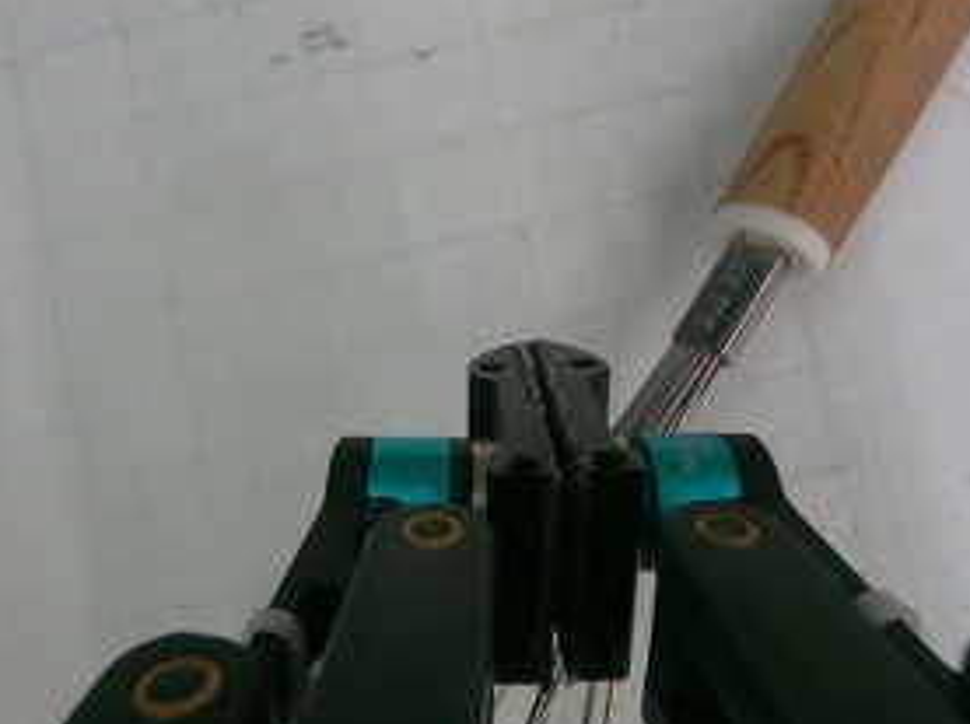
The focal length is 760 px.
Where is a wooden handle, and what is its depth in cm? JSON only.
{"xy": [908, 5], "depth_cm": 12.4}
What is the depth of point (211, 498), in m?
0.144
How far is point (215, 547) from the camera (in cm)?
14.3
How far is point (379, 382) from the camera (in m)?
0.144
